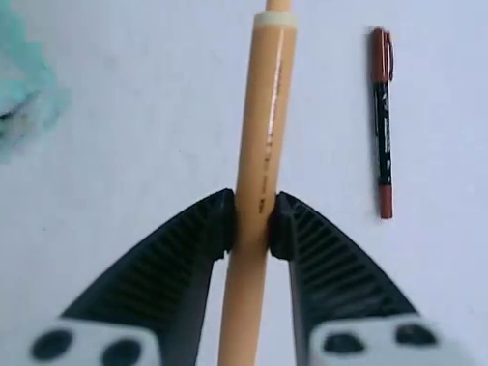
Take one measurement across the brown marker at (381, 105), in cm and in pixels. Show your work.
Actual size ≈ 14.8 cm
Edge pixels: (381, 27), (381, 217)
Apparent size = 217 − 27 = 190 px
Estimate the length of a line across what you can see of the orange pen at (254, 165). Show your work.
Actual size ≈ 1.2 cm
Edge pixels: (238, 163), (279, 168)
Apparent size = √((279 − 238)² + (168 − 163)²) = 41 px
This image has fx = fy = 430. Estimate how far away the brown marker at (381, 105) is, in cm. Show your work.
Distance = focal length × actual size / apparent size = 430 × 14.8 / 190 = 33.5 cm
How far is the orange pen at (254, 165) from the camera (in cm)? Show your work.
Distance = focal length × actual size / apparent size = 430 × 1.2 / 41 = 12.6 cm
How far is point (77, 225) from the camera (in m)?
0.291
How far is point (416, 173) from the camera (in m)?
0.349
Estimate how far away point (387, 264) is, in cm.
33.8
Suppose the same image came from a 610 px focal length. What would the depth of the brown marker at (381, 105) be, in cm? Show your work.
Distance = focal length × actual size / apparent size = 610 × 14.8 / 190 = 47.5 cm
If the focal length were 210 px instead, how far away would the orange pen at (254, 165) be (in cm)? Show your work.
Distance = focal length × actual size / apparent size = 210 × 1.2 / 41 = 6.1 cm
